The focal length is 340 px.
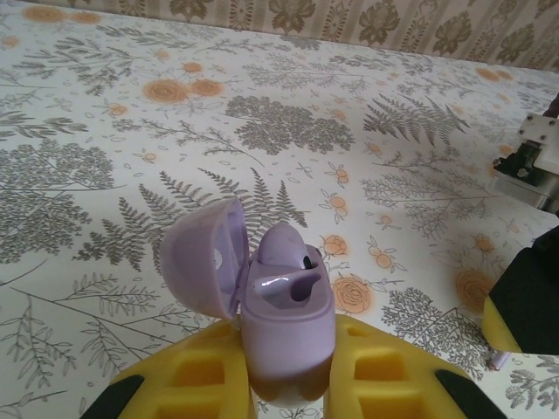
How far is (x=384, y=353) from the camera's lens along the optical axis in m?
0.070

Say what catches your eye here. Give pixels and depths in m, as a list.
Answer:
- socket (291, 292): 0.081 m
- purple case (287, 328): 0.063 m
- lid (196, 258): 0.066 m

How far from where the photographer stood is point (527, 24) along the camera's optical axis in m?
0.579

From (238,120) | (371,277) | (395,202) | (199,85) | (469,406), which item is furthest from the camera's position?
(199,85)

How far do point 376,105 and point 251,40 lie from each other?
182 mm

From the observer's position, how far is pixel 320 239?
0.844 ft

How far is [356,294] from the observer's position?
0.233m

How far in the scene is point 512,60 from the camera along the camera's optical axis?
62.9 centimetres

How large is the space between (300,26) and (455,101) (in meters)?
0.249

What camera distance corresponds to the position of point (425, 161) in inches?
13.88

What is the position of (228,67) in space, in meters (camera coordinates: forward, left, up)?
(0.384, 0.061, 0.161)

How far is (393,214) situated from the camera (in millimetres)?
291

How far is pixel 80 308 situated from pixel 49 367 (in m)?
0.032

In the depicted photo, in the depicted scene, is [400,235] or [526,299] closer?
[526,299]

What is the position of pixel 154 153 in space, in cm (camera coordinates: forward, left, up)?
(27.6, 10.4, 4.6)

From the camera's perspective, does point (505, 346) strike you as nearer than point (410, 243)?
Yes

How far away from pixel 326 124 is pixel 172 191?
17.9 centimetres

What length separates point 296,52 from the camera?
0.444 meters
